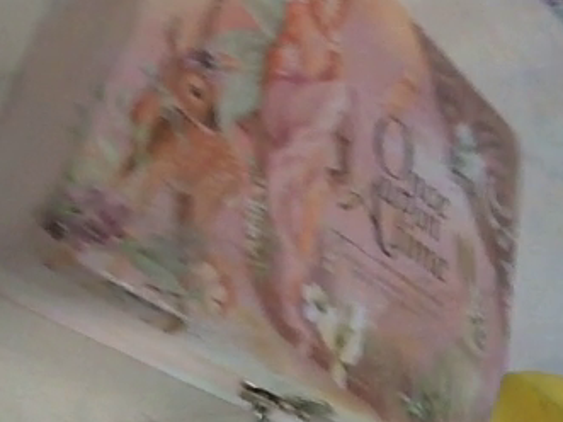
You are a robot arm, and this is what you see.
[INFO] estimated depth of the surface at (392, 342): 0.268 m
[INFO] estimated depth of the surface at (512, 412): 0.097 m
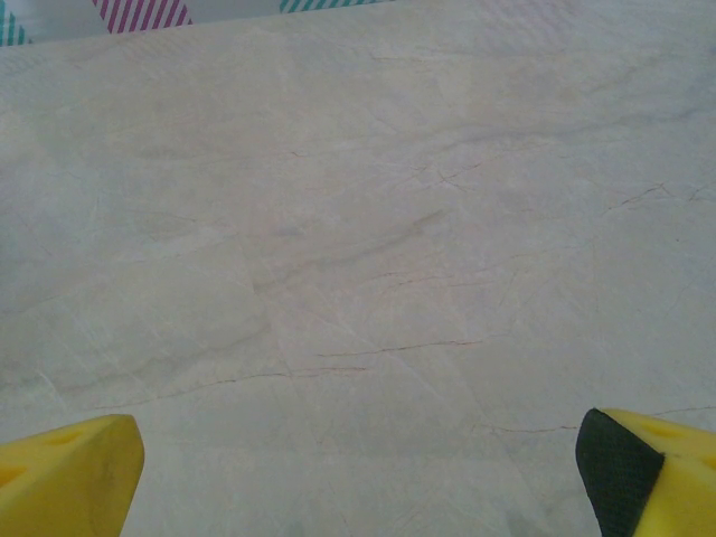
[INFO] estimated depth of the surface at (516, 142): 0.234 m
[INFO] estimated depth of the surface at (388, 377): 0.165 m
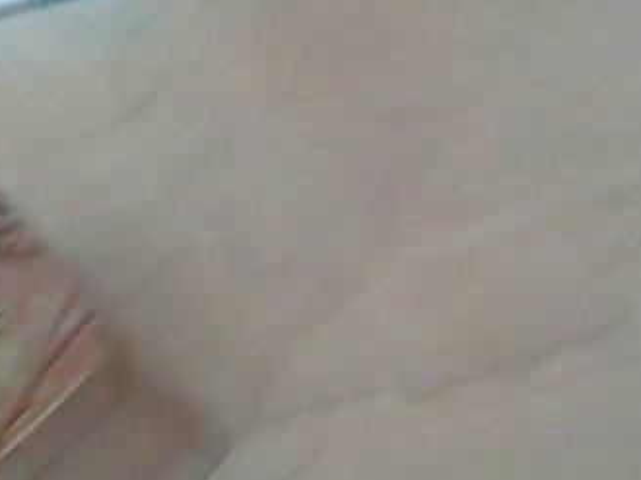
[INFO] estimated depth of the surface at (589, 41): 0.370 m
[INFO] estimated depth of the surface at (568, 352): 0.277 m
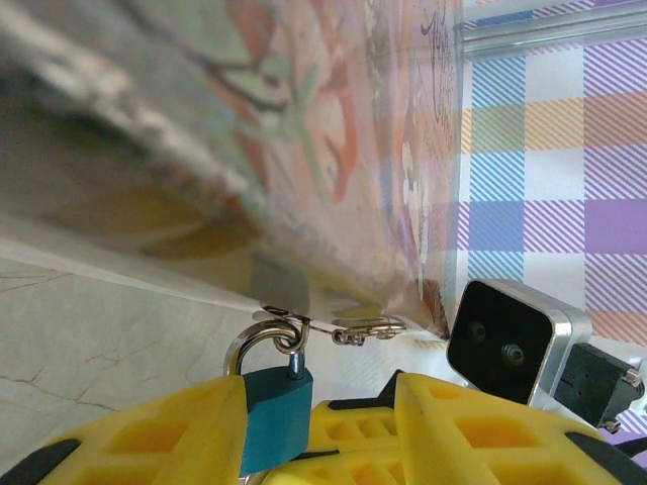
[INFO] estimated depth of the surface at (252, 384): 0.096 m
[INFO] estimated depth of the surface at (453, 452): 0.059 m
